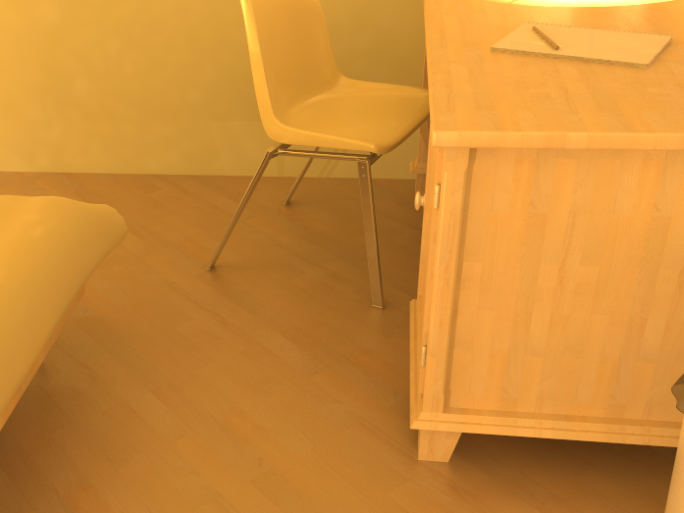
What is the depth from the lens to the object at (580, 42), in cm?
177.0
